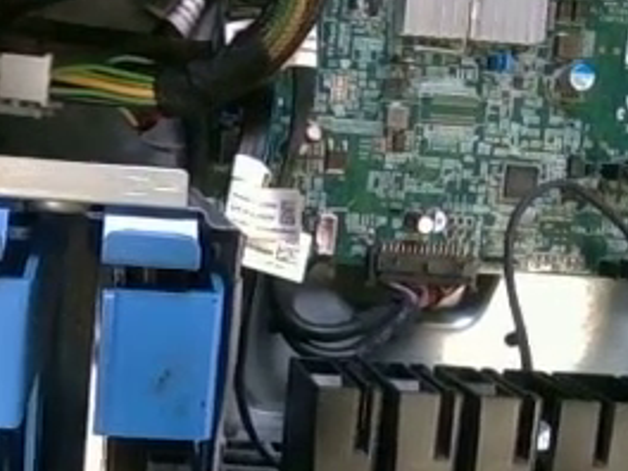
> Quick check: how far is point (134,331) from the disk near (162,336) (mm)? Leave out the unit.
5
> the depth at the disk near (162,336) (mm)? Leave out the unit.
161
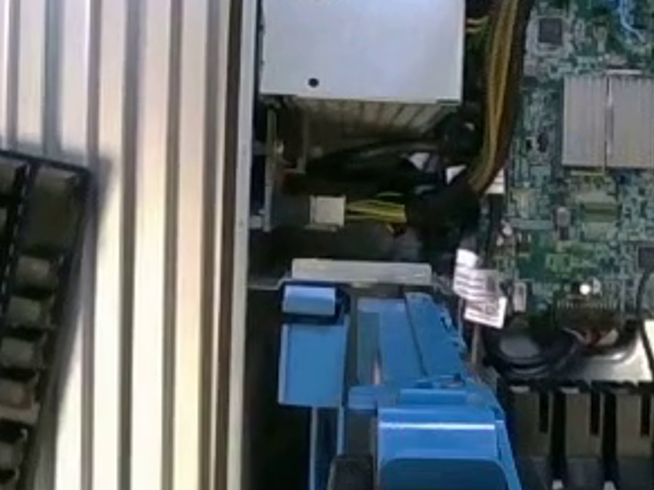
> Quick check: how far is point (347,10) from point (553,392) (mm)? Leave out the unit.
176
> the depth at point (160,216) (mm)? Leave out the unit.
447
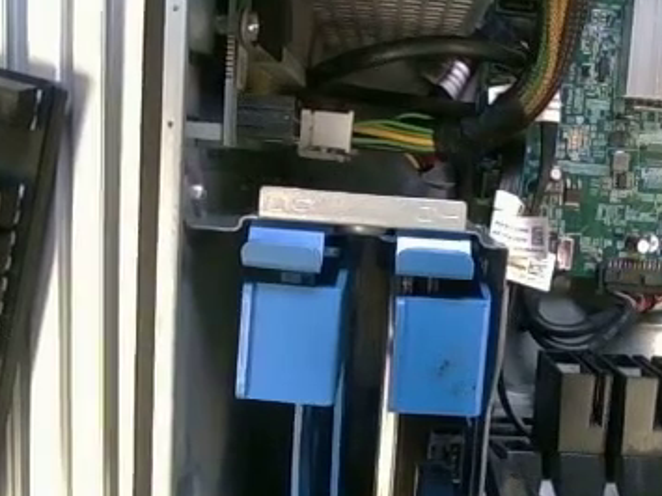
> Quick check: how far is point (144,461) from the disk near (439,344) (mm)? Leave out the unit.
66
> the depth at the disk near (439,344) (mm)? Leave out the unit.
160
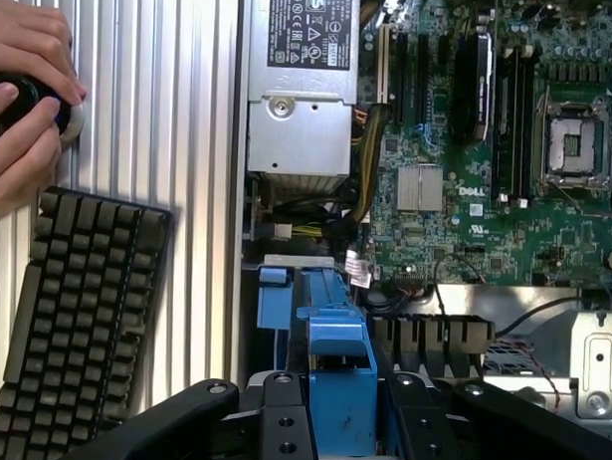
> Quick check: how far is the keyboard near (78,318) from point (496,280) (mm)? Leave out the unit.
412
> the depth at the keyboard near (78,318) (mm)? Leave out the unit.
371
